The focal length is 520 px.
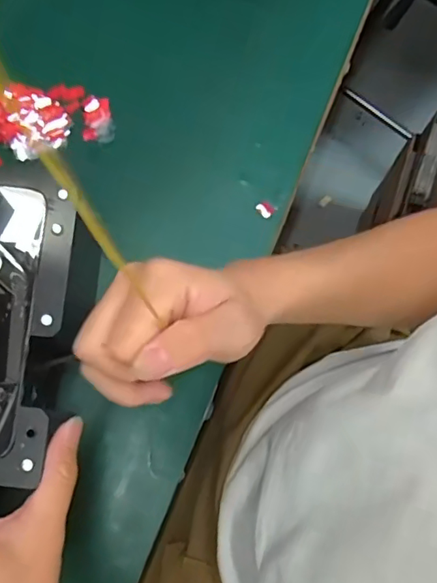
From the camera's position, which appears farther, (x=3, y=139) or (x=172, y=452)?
(x=3, y=139)

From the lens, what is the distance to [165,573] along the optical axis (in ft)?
1.64

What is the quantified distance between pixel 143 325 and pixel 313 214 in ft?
3.60

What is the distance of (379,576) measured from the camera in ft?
0.76

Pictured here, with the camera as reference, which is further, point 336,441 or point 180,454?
point 180,454

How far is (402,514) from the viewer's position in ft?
0.78

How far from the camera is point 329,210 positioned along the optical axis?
1.30 metres

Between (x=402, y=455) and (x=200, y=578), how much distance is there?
1.119ft

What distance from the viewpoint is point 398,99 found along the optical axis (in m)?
1.39

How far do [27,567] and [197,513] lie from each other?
30.8 centimetres

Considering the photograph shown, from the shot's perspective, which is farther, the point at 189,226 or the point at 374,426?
the point at 189,226

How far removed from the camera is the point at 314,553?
0.938 feet

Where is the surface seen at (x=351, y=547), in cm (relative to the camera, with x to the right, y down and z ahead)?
(6.4, 12.5, 25.6)

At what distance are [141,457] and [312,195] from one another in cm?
101.3

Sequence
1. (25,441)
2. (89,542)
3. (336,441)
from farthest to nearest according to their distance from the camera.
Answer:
(89,542) > (336,441) > (25,441)

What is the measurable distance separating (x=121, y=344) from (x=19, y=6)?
429 millimetres

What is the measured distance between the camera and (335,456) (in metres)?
0.30

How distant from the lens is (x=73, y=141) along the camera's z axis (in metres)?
0.44

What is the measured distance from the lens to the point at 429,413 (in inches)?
10.03

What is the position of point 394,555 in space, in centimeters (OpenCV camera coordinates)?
(7.4, 11.5, 22.9)

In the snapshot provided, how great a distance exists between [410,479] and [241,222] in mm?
247

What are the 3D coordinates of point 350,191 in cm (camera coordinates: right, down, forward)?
(29.7, -22.7, 128.8)

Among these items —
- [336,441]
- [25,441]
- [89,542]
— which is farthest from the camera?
[89,542]
